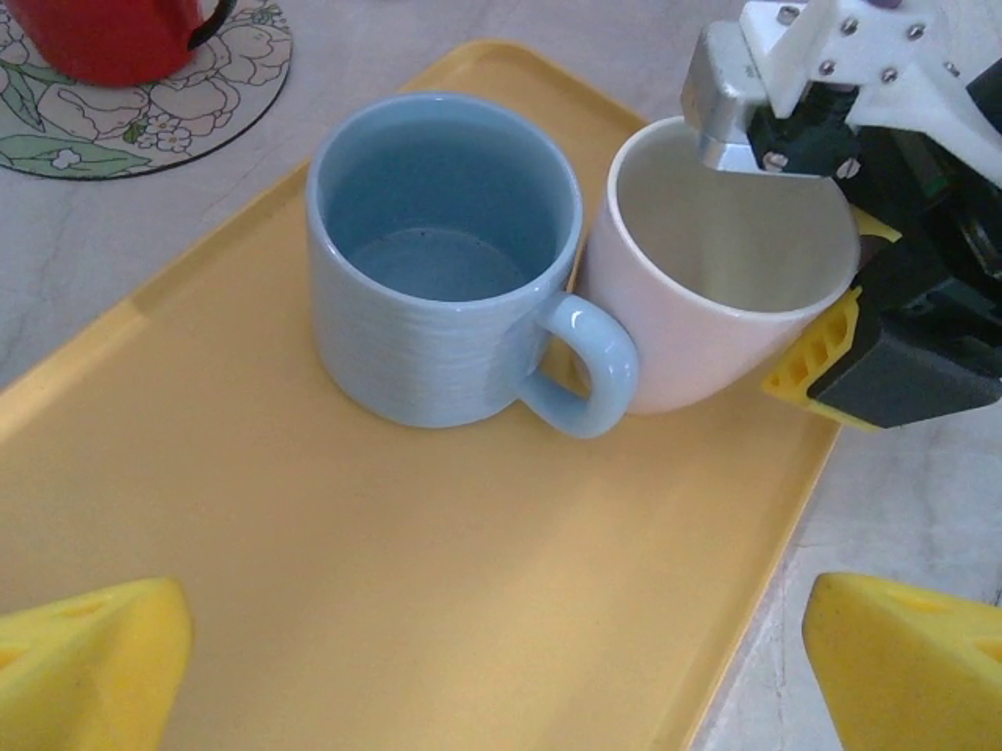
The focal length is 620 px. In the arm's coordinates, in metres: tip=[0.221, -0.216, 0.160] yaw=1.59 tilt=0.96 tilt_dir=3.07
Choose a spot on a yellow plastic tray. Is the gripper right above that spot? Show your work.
Yellow plastic tray: at (506, 585)
Going straight down, the gripper lands at: (444, 667)
Offset right in the image ≈ 0.022 m
Offset up in the image ≈ 0.028 m
Image right, in the arm's axes = (cos(yaw), sin(yaw)) = (cos(1.59), sin(1.59)) = (-0.019, 1.000)
Image up, in the arm's axes = (-sin(yaw), cos(yaw)) = (-1.000, -0.019)
Move = offset right × image right + offset up × image up = 0.022 × (-0.019, 1.000) + 0.028 × (-1.000, -0.019) = (-0.028, 0.021) m
Goal = tip + move = (0.221, -0.216) + (-0.028, 0.021) = (0.193, -0.195) m
Length of the move = √((-0.028)² + 0.021²) = 0.035 m
Lined up (within 0.02 m)? 0.035 ≥ 0.02, so no
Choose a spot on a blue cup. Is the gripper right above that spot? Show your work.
Blue cup: at (443, 202)
Going straight down, the gripper lands at: (444, 667)
Offset right in the image ≈ -0.010 m
Offset up in the image ≈ 0.180 m
Image right, in the arm's axes = (cos(yaw), sin(yaw)) = (cos(1.59), sin(1.59)) = (-0.019, 1.000)
Image up, in the arm's axes = (-sin(yaw), cos(yaw)) = (-1.000, -0.019)
Move = offset right × image right + offset up × image up = -0.010 × (-0.019, 1.000) + 0.180 × (-1.000, -0.019) = (-0.180, -0.013) m
Goal = tip + move = (0.221, -0.216) + (-0.180, -0.013) = (0.041, -0.229) m
Length of the move = √((-0.180)² + (-0.013)²) = 0.180 m
Lined up (within 0.02 m)? 0.180 ≥ 0.02, so no
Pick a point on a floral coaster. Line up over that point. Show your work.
Floral coaster: at (68, 129)
Going straight down, the gripper lands at: (444, 667)
Offset right in the image ≈ -0.193 m
Offset up in the image ≈ 0.235 m
Image right, in the arm's axes = (cos(yaw), sin(yaw)) = (cos(1.59), sin(1.59)) = (-0.019, 1.000)
Image up, in the arm's axes = (-sin(yaw), cos(yaw)) = (-1.000, -0.019)
Move = offset right × image right + offset up × image up = -0.193 × (-0.019, 1.000) + 0.235 × (-1.000, -0.019) = (-0.231, -0.197) m
Goal = tip + move = (0.221, -0.216) + (-0.231, -0.197) = (-0.010, -0.413) m
Length of the move = √((-0.231)² + (-0.197)²) = 0.304 m
Lined up to begin with (within 0.02 m)? 0.304 ≥ 0.02, so no
